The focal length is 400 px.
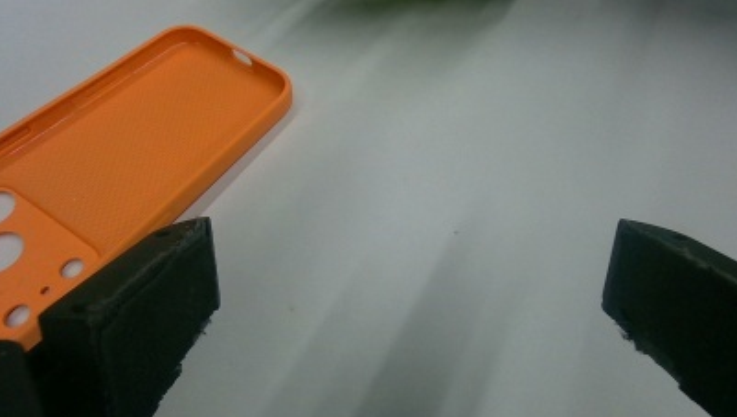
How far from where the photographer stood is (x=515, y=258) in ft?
0.53

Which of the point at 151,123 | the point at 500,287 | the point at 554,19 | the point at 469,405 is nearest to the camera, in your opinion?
the point at 469,405

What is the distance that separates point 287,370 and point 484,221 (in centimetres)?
9.7

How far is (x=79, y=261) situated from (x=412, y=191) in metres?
0.13

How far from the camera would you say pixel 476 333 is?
144 mm

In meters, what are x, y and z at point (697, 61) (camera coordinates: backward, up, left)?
(-0.243, 0.092, -0.205)

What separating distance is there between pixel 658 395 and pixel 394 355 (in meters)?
0.10

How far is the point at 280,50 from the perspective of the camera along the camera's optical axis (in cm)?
21.0

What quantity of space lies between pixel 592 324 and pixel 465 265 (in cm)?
5.2

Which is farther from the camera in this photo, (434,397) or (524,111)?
(524,111)

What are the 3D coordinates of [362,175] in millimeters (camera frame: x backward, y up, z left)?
(-174, 14, 2)

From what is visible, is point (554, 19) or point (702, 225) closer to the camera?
point (702, 225)

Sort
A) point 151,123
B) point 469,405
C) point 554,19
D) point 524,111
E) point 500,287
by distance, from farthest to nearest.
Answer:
point 554,19 → point 524,111 → point 151,123 → point 500,287 → point 469,405

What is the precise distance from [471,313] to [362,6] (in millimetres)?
188

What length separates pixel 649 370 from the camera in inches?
5.64

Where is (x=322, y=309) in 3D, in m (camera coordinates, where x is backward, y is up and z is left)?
(-0.143, -0.036, 0.016)

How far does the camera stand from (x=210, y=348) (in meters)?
0.13

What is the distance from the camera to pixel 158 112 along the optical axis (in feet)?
0.58

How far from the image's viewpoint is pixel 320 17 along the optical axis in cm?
22.7

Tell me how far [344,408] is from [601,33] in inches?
10.33

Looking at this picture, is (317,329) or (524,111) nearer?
(317,329)

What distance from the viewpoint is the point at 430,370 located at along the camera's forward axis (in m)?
0.14

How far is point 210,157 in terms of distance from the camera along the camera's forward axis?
169 millimetres
